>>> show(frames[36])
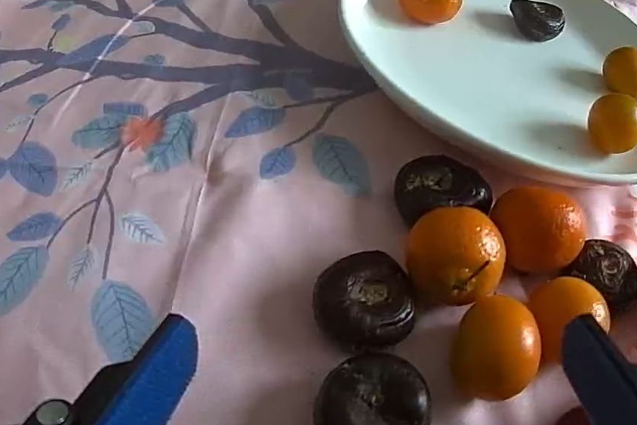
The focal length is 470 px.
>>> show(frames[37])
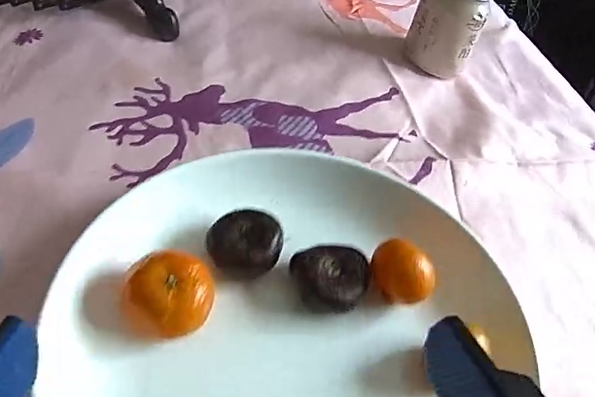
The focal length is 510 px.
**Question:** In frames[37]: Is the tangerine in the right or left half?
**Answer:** left

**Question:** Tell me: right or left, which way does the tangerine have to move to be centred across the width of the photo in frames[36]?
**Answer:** left

